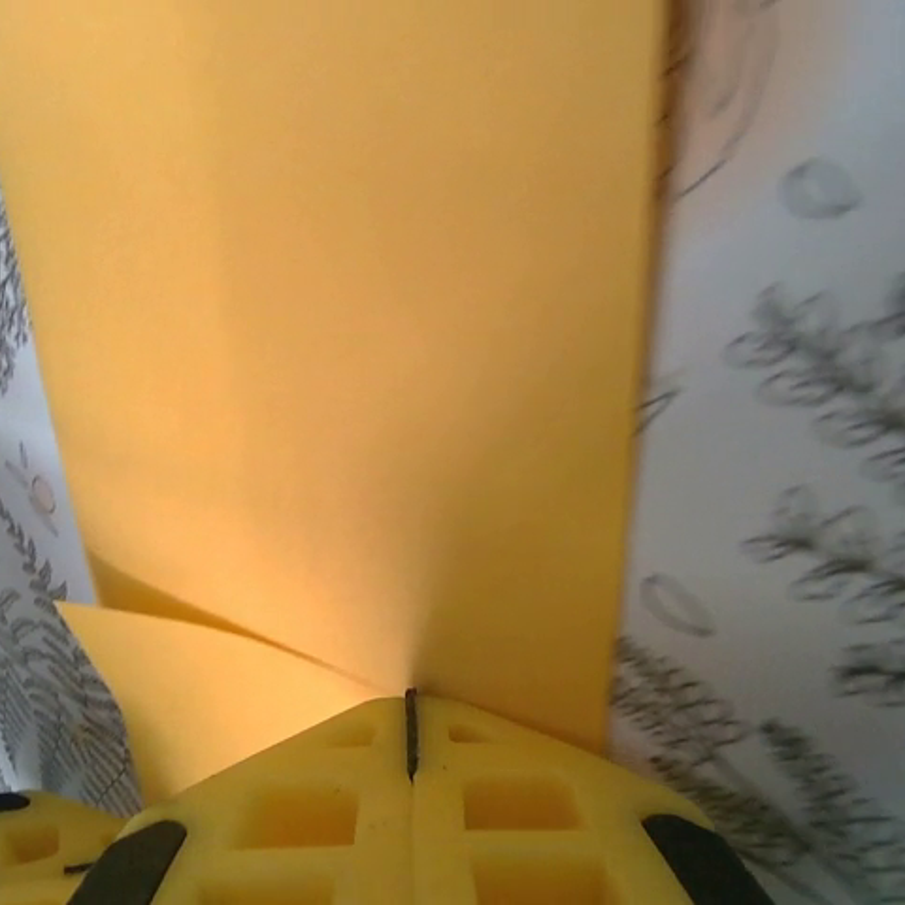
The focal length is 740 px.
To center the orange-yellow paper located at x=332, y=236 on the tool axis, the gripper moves 0.9 centimetres left and 5.9 centimetres up.
